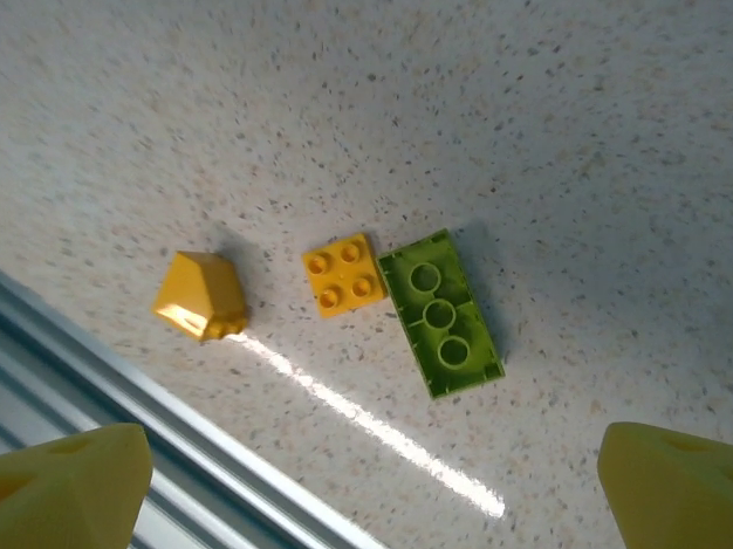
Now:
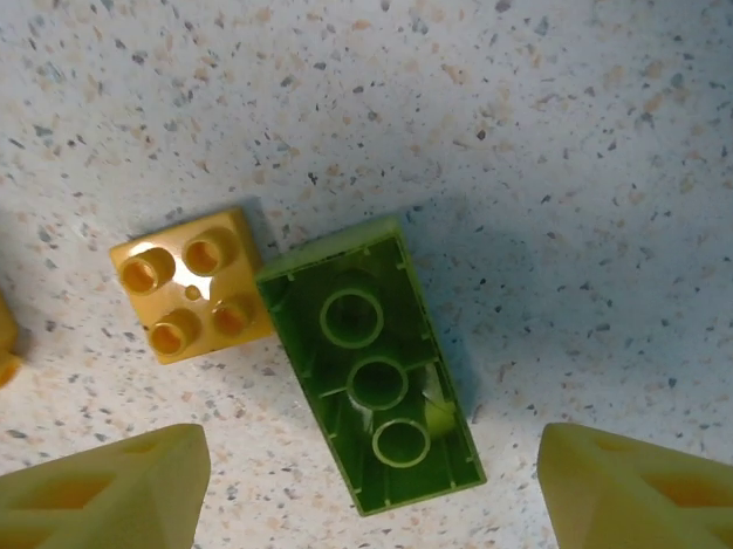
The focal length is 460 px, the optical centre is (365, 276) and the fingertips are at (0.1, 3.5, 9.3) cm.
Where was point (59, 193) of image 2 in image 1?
[276, 232]
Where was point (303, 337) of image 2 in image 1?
[399, 291]
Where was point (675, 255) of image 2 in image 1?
[618, 250]
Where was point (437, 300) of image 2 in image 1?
[477, 282]
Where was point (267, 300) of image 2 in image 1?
[382, 268]
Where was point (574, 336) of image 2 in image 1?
[562, 303]
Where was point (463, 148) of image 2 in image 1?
[483, 197]
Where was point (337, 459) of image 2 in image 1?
[417, 360]
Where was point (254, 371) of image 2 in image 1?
[370, 329]
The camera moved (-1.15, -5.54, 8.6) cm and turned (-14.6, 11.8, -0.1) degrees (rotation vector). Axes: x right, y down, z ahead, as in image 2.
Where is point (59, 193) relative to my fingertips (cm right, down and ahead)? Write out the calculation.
In image 1: (276, 232)
Lens distortion: small
Corrected for the turn = (276, 232) rotated by (14.6, -11.8, 0.1) degrees = (163, 100)
Shift in x = 163 - 59 = 104 px
Pixels from centre = 163 - 365 = -202 px
Depth = (focal length * move right - pixels from centre * move ahead) / shift = (460 * (-1.15) - (-202) * 8.6) / 104 = (-529 - (-1737.2)) / 104 = 1208.2 / 104 = 11.6 cm
Right of the camera = (x - centre x) * depth / focal length = (59 - 365) * 11.6 / 460 = -7.7 cm
Down from the camera = (y - centre y) * depth / focal length = (193 - 276) * 11.6 / 460 = -2.1 cm
From the fingertips = (right, down, depth) - fingertips = (-7.7, -2.1, 11.6) - (0.1, 3.5, 9.3) = (-7.8, -5.6, 2.3) cm
Would the fingertips close on that exact spot? no
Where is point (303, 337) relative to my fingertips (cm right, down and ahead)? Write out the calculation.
In image 1: (399, 291)
Lens distortion: small
Corrected for the turn = (399, 291) rotated by (14.6, -11.8, 0.1) degrees = (303, 171)
Shift in y = 171 - 337 = -166 px
Pixels from centre = 171 - 276 = -105 px
Depth = (focal length * move down - pixels from centre * move ahead) / shift = (460 * (-5.54) - (-105) * 8.6) / (-166) = (-2548.4 - (-903)) / (-166) = -1645.4 / (-166) = 9.9 cm
Right of the camera = (x - centre x) * depth / focal length = (303 - 365) * 9.9 / 460 = -1.3 cm
Down from the camera = (y - centre y) * depth / focal length = (337 - 276) * 9.9 / 460 = 1.3 cm
From the fingertips = (right, down, depth) - fingertips = (-1.3, 1.3, 9.9) - (0.1, 3.5, 9.3) = (-1.4, -2.2, 0.6) cm
Would the fingertips close on that exact spot? no
